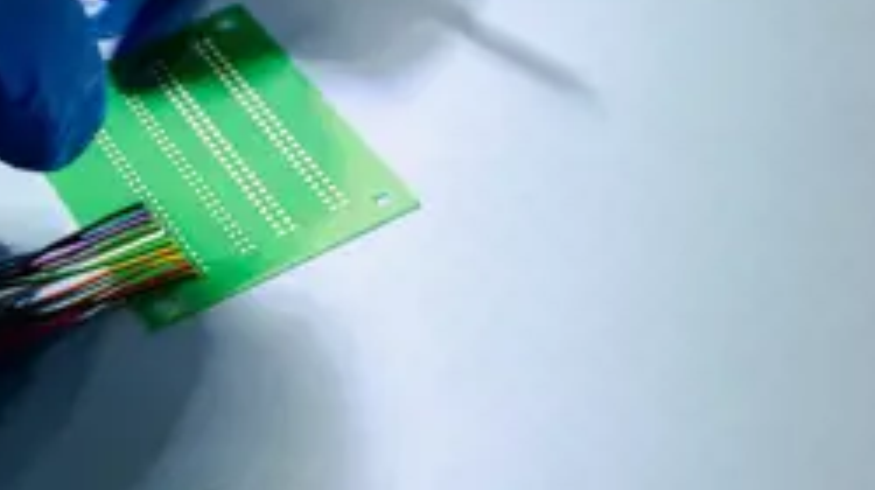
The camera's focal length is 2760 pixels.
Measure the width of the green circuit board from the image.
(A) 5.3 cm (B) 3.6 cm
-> (A) 5.3 cm
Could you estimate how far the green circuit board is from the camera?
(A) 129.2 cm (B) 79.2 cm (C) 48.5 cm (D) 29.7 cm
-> (C) 48.5 cm
